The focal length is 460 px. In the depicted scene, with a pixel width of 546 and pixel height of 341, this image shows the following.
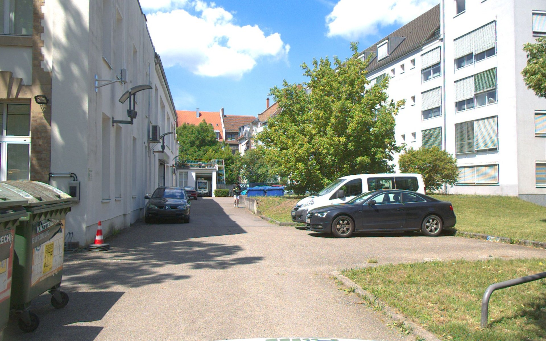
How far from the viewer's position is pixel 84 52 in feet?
34.8

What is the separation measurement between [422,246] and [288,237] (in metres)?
4.05

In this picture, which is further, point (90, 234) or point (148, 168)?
point (148, 168)

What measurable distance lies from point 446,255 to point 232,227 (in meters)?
9.51

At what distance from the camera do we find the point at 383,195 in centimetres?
1382

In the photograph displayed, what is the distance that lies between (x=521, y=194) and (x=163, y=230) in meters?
23.1

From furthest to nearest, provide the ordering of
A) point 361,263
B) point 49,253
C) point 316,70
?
point 316,70, point 361,263, point 49,253

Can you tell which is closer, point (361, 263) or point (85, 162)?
point (361, 263)

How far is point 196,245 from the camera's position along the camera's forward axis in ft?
37.8

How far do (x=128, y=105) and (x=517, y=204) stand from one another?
69.3 feet

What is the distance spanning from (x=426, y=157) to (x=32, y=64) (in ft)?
82.6

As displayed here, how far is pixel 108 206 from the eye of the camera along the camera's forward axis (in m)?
12.8

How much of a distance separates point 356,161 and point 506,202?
903 centimetres

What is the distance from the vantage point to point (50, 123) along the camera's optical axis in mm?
10511

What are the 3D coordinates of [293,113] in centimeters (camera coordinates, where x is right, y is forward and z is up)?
(90, 2683, 301)

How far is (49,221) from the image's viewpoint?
4.91 m

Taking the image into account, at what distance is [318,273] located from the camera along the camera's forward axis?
24.7ft

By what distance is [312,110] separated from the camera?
30.3 metres

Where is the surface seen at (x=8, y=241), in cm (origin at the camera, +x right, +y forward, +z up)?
(-225, 383, -59)

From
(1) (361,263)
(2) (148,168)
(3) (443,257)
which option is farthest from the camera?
(2) (148,168)

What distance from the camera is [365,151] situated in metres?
24.2

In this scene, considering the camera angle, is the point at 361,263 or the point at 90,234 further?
the point at 90,234

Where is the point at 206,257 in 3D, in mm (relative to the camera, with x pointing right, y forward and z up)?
(-1457, 9410, -1752)
